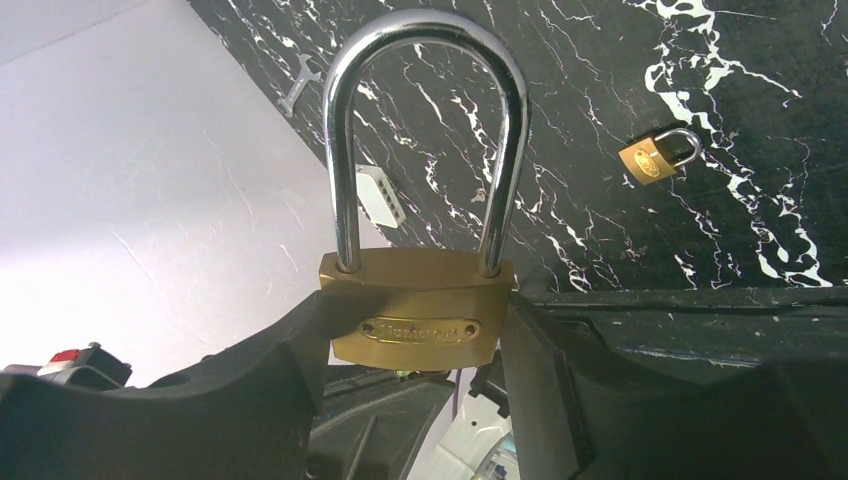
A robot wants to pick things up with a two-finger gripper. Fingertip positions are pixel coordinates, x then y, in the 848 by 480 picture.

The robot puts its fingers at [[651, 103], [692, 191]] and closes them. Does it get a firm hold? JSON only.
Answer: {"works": true}

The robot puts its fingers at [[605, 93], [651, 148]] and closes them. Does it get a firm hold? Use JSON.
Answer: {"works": false, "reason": "finger_hits_object"}

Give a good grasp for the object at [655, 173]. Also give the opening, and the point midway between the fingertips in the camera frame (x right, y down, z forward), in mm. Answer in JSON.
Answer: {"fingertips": [[641, 121], [685, 178]], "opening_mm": 59, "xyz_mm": [187, -73, 337]}

